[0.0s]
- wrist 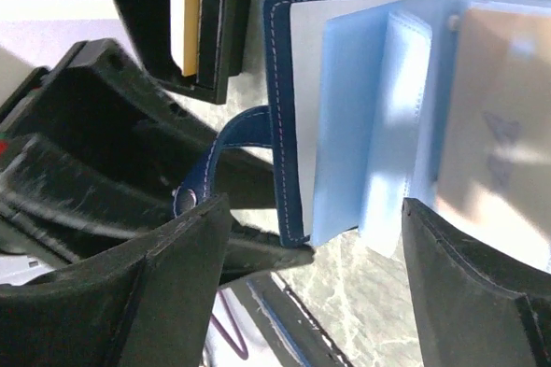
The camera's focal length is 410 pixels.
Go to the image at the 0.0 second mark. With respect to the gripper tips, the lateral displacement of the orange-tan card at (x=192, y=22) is 99 millimetres left.
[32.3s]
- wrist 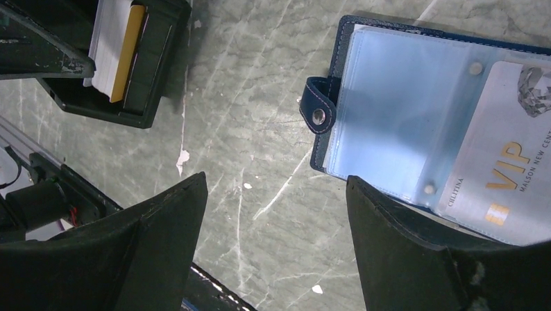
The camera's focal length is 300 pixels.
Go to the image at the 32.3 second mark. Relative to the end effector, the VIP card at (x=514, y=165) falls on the right.
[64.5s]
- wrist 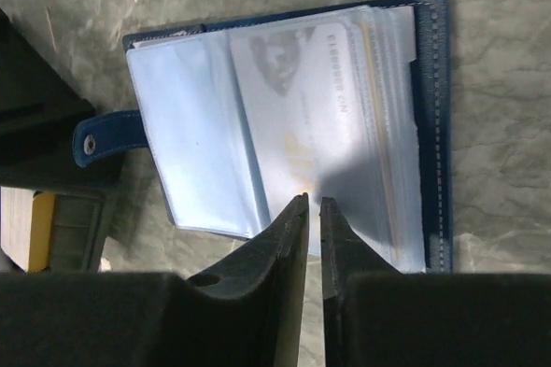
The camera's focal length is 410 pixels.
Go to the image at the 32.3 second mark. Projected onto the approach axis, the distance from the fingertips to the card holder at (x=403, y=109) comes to 43 millimetres.
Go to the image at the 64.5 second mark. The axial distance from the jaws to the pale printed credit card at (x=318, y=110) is 19 millimetres.
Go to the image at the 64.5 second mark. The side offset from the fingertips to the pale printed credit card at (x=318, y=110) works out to 2 millimetres right.
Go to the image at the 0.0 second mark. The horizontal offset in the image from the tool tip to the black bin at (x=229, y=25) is 70 millimetres left.
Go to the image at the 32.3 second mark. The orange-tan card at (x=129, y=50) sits 225 millimetres from the camera.
